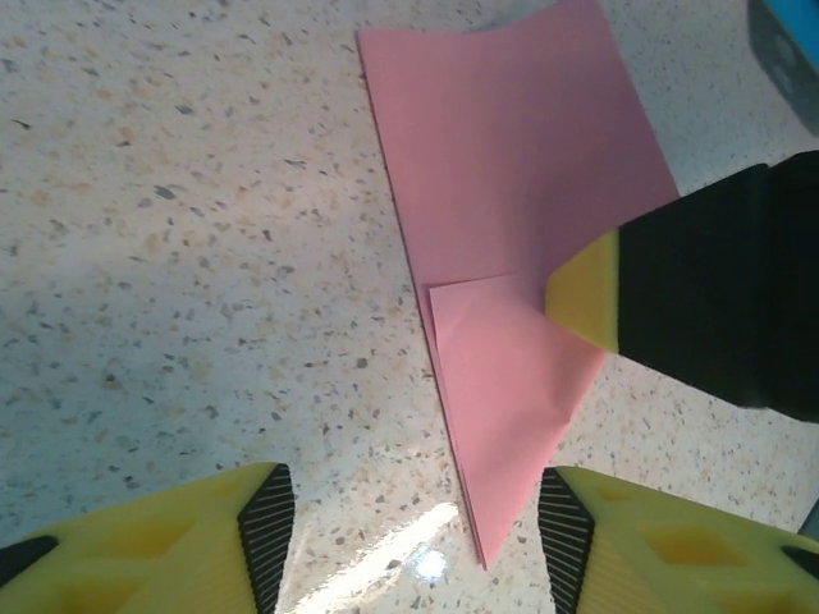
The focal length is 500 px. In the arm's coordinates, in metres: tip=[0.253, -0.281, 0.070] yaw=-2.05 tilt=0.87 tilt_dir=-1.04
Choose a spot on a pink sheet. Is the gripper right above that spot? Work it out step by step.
Pink sheet: pixel (521, 150)
Where the gripper would land: (307, 466)
Offset right in the image: about 0.086 m
Offset up in the image: about 0.125 m
Image right, in the arm's axes = (cos(yaw), sin(yaw)) = (cos(-2.05), sin(-2.05)) = (-0.461, -0.887)
Image up, in the arm's axes = (-sin(yaw), cos(yaw)) = (0.887, -0.461)
Move = offset right * image right + offset up * image up = 0.086 * (-0.461, -0.887) + 0.125 * (0.887, -0.461) = (0.071, -0.134) m
Target = tip + move = (0.253, -0.281) + (0.071, -0.134) = (0.324, -0.415) m
Distance to move = sqrt(0.071^2 + (-0.134)^2) = 0.152 m
Lined up (within 0.02 m)? 0.152 >= 0.02, so no
